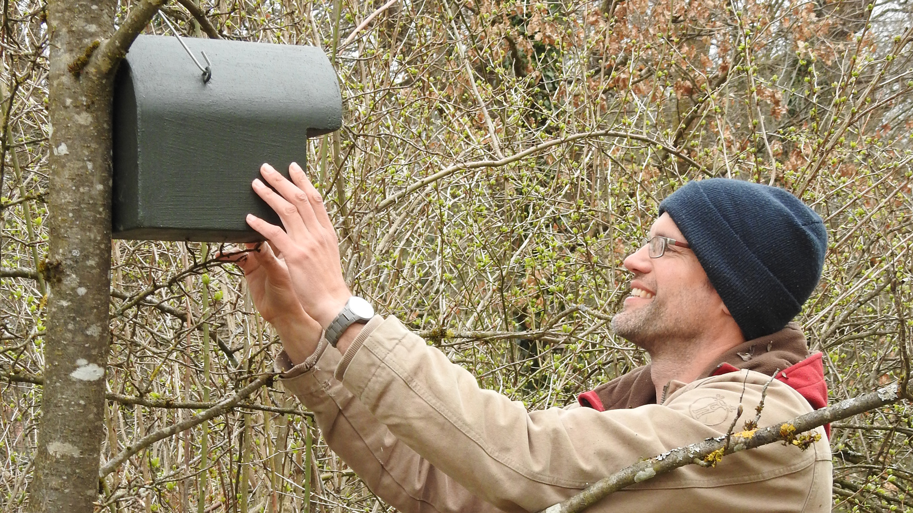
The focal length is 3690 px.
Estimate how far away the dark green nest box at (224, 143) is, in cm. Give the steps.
Opposite edges: (113, 123), (342, 123)
Physical span ≈ 26.1 cm
Span in pixels = 342 - 113 = 229 px
Depth = focal length * physical span / span in pixels = 3690 * 26.1 / 229 = 420.6 cm
